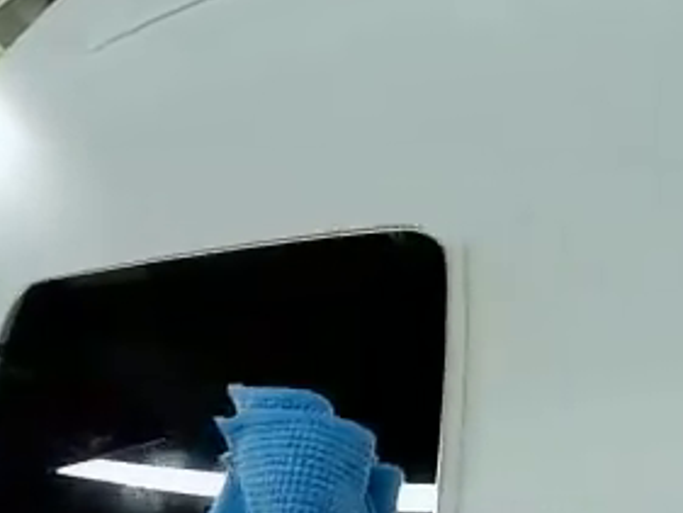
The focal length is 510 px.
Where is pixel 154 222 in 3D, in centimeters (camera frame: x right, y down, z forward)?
(-9.1, -1.9, 23.9)

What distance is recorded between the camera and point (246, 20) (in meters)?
0.368

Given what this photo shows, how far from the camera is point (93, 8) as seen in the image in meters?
0.672

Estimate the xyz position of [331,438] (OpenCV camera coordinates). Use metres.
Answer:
(-0.002, 0.038, 0.104)

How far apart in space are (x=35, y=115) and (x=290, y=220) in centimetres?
39.3

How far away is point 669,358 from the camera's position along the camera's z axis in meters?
0.127

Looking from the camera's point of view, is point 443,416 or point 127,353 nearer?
point 443,416

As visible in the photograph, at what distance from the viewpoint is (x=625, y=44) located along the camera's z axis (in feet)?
0.716

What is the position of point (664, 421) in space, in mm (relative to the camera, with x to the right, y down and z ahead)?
(92, 40, 117)

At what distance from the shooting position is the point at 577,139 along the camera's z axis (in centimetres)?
18.8

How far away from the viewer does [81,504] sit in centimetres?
15.1

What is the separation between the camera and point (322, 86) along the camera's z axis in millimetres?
265

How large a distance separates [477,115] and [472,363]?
0.116 metres

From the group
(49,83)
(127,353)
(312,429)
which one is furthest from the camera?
(49,83)

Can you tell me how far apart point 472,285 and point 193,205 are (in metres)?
0.139

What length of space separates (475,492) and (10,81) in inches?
30.74

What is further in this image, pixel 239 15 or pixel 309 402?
pixel 239 15

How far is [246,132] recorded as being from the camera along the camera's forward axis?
0.851 ft

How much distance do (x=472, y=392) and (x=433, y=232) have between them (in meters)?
0.062

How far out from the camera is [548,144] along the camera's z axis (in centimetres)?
19.0

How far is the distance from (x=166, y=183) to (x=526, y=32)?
20.8 cm

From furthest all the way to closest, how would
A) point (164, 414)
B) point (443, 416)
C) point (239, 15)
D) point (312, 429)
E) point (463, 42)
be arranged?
point (239, 15), point (463, 42), point (164, 414), point (443, 416), point (312, 429)
